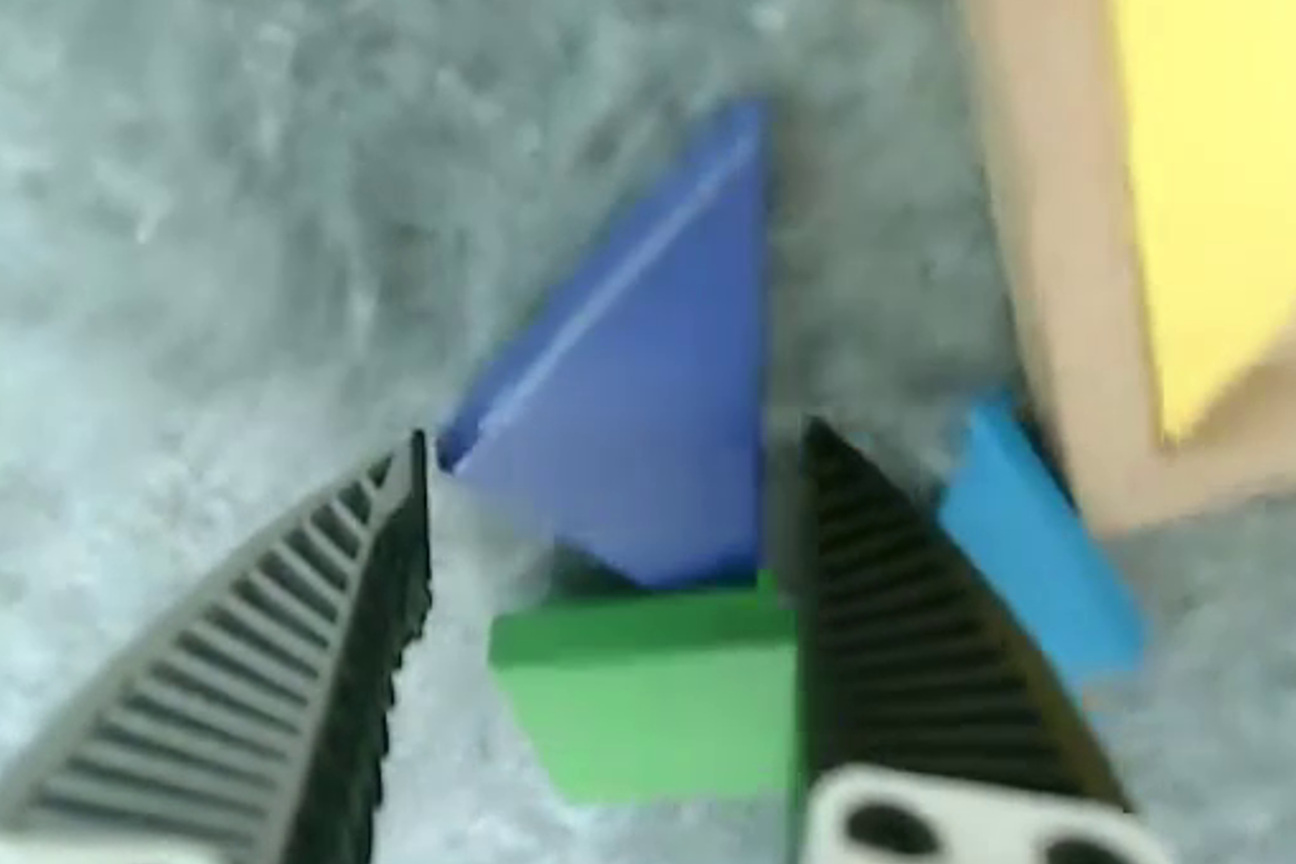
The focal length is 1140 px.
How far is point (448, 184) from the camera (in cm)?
11.4
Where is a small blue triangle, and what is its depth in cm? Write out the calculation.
Location: (1007, 514)
Edges: (965, 446), (1111, 675)
Span in the image = √((1111 − 965)² + (675 − 446)²) = 272 px
True span ≈ 2.8 cm
Depth = focal length × true span / span in the image = 1140 × 2.8 / 272 = 11.7 cm
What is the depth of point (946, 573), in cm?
10.0
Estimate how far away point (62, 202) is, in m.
0.112
